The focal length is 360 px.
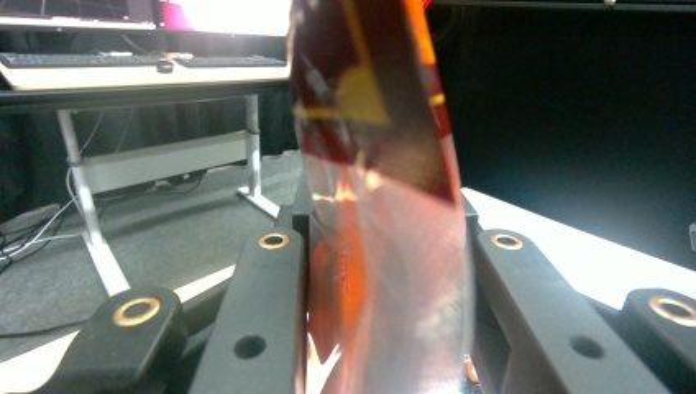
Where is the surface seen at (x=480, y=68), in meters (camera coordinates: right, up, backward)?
(0.475, 0.465, -1.276)

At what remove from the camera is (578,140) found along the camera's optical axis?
1077 mm

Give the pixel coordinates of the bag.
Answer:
(381,187)

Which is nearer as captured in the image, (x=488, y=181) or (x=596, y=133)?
(x=596, y=133)

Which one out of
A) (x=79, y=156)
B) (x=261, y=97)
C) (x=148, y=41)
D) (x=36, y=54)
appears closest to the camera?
(x=36, y=54)

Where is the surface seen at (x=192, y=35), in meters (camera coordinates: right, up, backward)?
(-0.696, 0.728, -1.590)

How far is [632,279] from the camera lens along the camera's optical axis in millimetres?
455

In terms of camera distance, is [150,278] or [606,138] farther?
[150,278]

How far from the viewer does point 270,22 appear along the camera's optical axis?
1.716 meters

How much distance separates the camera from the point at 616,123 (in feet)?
3.293

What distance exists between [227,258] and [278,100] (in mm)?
1270

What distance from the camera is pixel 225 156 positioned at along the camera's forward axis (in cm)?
181.2

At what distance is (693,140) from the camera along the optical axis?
0.908 meters

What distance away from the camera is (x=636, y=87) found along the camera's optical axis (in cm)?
95.7

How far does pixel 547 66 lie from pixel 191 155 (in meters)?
1.498

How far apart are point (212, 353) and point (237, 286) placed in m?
0.015

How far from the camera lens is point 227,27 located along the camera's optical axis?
1.599m

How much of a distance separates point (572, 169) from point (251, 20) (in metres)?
1.473
